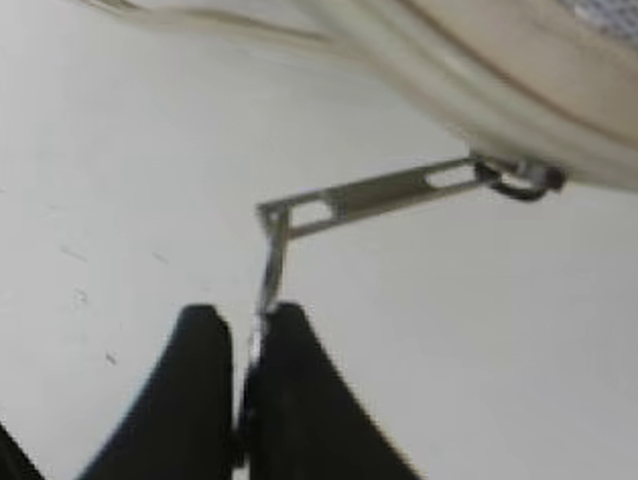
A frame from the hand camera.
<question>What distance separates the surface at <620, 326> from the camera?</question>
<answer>Roughly 24.6 cm</answer>
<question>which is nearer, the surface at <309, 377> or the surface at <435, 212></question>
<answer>The surface at <309, 377></answer>
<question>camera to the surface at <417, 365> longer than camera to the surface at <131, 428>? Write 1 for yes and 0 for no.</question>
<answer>1</answer>
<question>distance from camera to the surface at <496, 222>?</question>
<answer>Roughly 25.0 cm</answer>
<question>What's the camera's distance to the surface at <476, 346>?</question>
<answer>Roughly 25.3 cm</answer>
